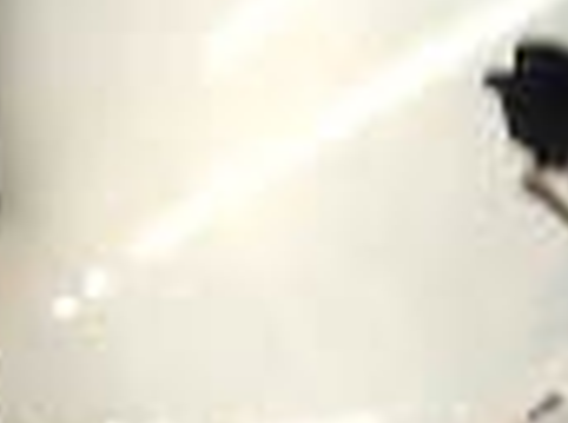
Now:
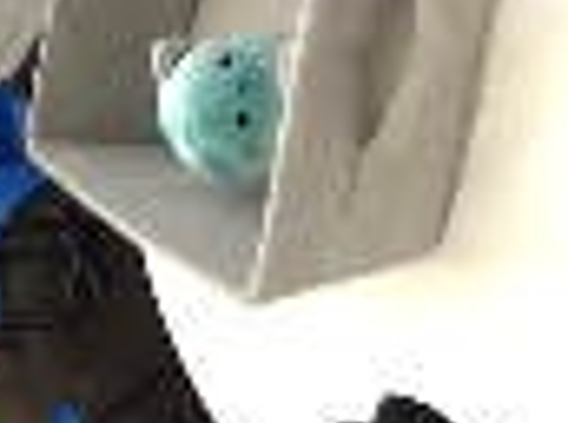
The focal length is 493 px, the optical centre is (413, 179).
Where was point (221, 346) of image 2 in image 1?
out of view
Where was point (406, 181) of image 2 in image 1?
out of view
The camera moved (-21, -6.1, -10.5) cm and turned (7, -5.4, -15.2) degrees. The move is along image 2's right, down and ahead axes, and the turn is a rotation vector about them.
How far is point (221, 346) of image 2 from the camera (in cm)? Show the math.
In image 1: out of view, so can't triangulate
Depth by eye ≈ 45.6 cm
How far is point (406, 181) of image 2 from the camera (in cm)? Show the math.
In image 1: out of view, so can't triangulate
Depth by eye ≈ 26.8 cm
